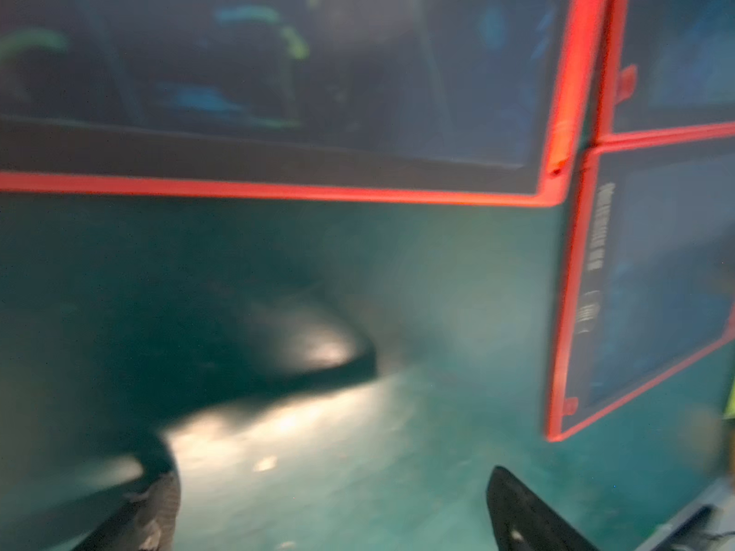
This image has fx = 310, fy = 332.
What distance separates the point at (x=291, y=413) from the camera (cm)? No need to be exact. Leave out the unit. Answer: 10
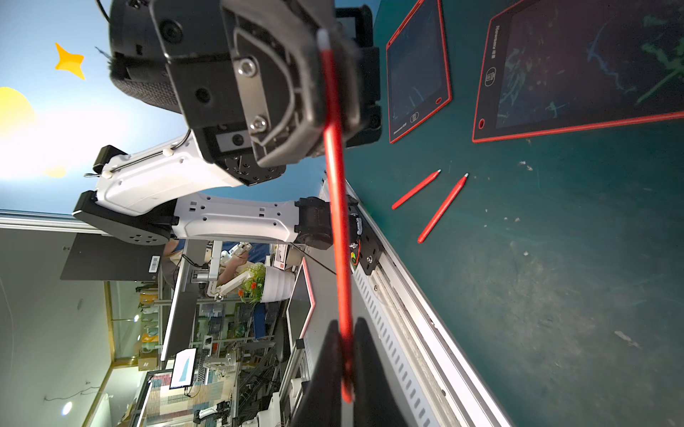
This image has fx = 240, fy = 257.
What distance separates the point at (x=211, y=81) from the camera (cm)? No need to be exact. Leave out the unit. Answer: 11
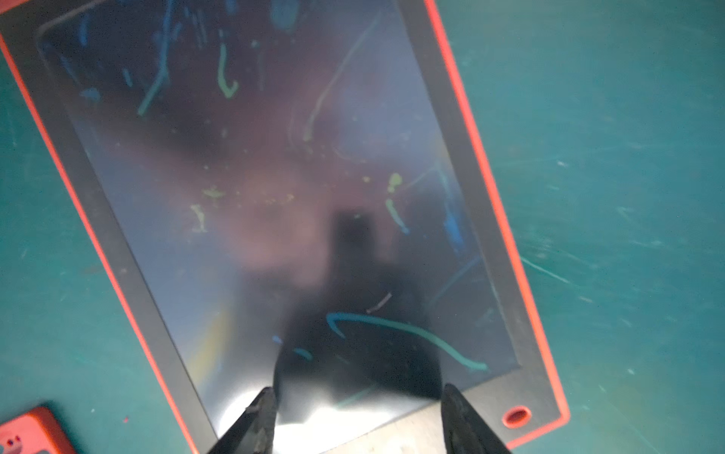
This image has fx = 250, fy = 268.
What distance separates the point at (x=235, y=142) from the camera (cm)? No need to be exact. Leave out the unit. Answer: 9
